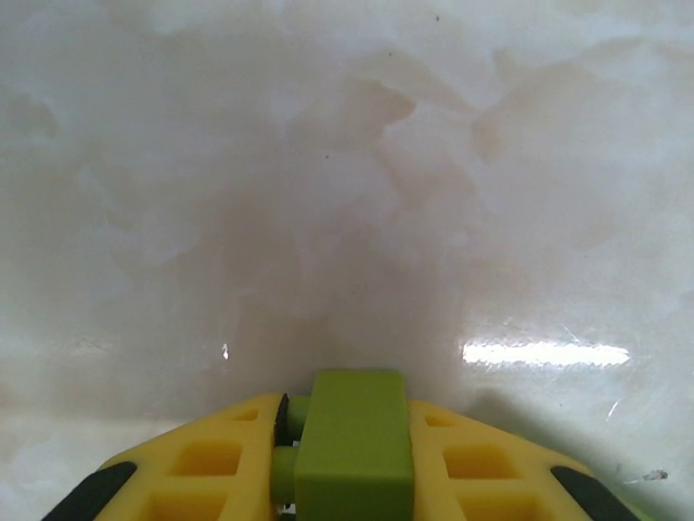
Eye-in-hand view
Query: Distance from the pale table at x=347, y=163 to the green brick at x=355, y=444 (centimeters)? Digits only.
Result: 5.2
Query: From the camera, how far is the green brick at x=355, y=444 (centimeters)? Digits only.
Result: 7.2
Query: What is the Euclidean distance between the surface at x=269, y=402 and the surface at x=153, y=79 (centimeters)? Digits only.
Result: 6.7
Query: What depth would a depth sensor at the camera report for the pale table at x=347, y=163 (centimeters)? Digits only.
Result: 8.4
